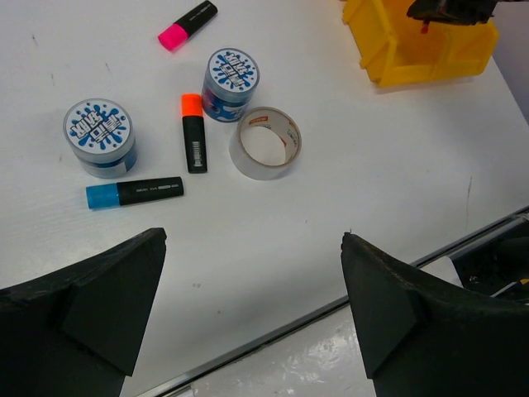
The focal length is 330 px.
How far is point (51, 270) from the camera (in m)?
0.336
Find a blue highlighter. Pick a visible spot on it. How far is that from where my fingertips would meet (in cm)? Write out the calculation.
Where the fingertips would meet: at (251, 237), depth ≈ 14.9 cm
Blue highlighter: at (135, 193), depth ≈ 36.7 cm
Ahead = object depth - fingertip depth = 36.7 - 14.9 = 21.8 cm
Right of the fingertips ≈ -14.1 cm
Down from the fingertips ≈ -2.6 cm
Straight-line distance = √(ahead² + right² + down²) = √(21.8² + (-14.1)² + (-2.6)²) = 26.1 cm
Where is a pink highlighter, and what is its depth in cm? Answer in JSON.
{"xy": [188, 24], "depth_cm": 44.5}
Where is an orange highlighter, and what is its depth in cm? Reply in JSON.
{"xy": [194, 132], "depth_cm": 40.8}
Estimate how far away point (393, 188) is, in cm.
49.9
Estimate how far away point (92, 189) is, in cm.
35.3
